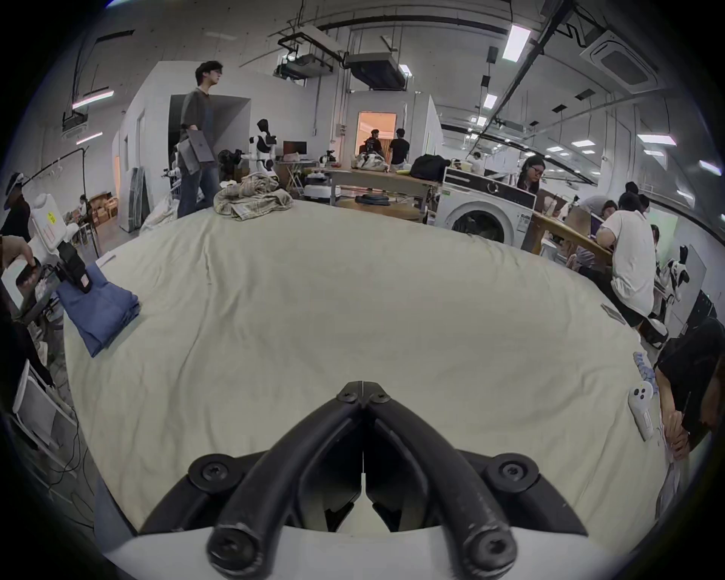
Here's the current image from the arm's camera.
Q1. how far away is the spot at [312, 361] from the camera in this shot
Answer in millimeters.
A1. 245 millimeters

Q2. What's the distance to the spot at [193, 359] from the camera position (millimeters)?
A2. 212 millimeters

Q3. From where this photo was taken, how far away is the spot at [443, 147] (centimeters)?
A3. 609.6 centimeters

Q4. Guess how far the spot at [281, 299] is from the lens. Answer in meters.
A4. 0.336 meters

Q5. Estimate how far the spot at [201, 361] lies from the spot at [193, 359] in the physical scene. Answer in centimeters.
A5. 1.4 centimeters

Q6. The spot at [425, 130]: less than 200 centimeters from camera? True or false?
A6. false

